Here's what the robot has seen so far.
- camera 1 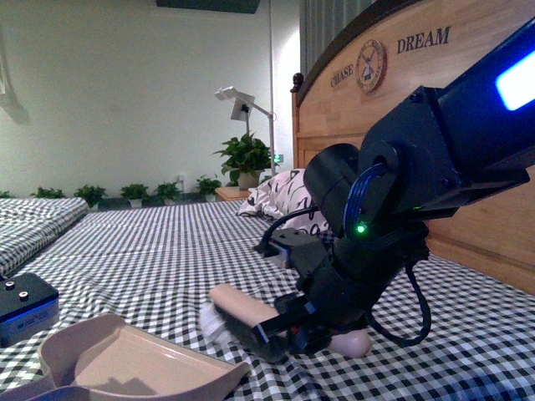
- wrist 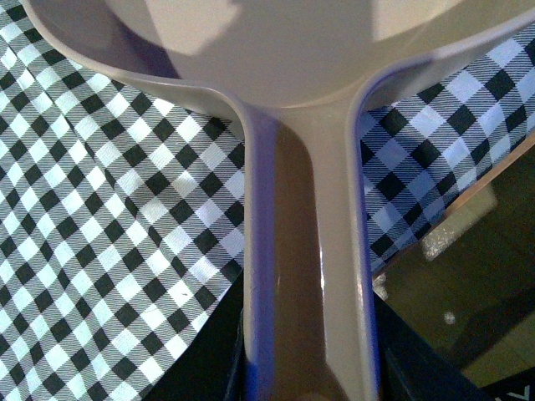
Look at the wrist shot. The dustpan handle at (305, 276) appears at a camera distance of 0.09 m.
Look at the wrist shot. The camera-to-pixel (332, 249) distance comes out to 0.08 m.
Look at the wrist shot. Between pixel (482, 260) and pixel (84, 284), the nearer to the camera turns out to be pixel (84, 284).
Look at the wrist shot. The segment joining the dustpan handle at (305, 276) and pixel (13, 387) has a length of 0.21 m.
